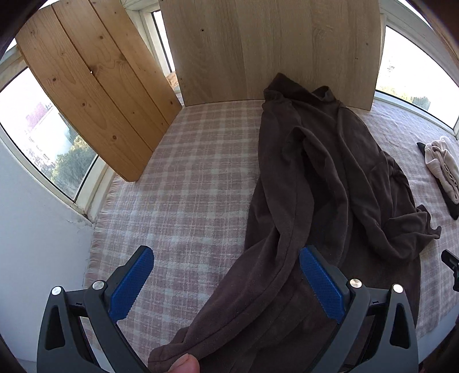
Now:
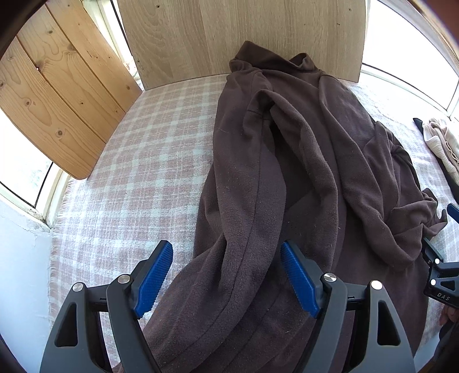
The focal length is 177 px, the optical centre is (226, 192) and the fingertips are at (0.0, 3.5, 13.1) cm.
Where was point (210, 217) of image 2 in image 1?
[260, 219]
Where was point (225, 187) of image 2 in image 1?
[274, 198]
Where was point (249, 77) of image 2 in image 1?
[282, 108]
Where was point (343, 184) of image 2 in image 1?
[351, 199]
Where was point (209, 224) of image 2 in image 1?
[259, 224]
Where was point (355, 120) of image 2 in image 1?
[364, 149]
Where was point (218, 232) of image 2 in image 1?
[269, 229]
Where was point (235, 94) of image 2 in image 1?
[273, 125]
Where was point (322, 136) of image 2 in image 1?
[338, 161]
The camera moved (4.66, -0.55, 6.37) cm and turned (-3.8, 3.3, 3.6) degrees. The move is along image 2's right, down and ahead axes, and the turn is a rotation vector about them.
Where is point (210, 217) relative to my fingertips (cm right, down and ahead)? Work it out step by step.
Match in image 1: (260, 219)
Lens distortion: small
With the camera's turn undone = (260, 219) rotated by (3.8, -3.3, -3.6) degrees = (251, 205)
Disparity in x = 251 - 210 = 41 px
Pixels from centre = 251 - 226 = 25 px
Depth = (focal length * move right - pixels from centre * move ahead) / disparity = (177 * 4.66 - 25 * 6.37) / 41 = (824.82 - 159.25) / 41 = 665.57 / 41 = 16.2 cm
Right of the camera = (x - centre x) * depth / focal length = (210 - 226) * 16.2 / 177 = -1.5 cm
Down from the camera = (y - centre y) * depth / focal length = (217 - 192) * 16.2 / 177 = 2.3 cm
From the fingertips = (right, down, depth) - fingertips = (-1.5, 2.3, 16.2) - (0.0, 3.5, 13.1) = (-1.5, -1.2, 3.1) cm
If I closed now, would that point be between the fingertips? no
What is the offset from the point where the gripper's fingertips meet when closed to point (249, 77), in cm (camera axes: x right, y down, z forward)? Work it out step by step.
Match in image 1: (282, 108)
Lens distortion: too large to triangulate
Depth by eye ~ 25.4 cm
Right of the camera ~ 4.0 cm
Down from the camera ~ -19.7 cm
From the fingertips = (right, down, depth) - fingertips = (4.0, -19.7, 25.4) - (0.0, 3.5, 13.1) = (4.0, -23.2, 12.3) cm
If I closed now, would that point be between the fingertips? no
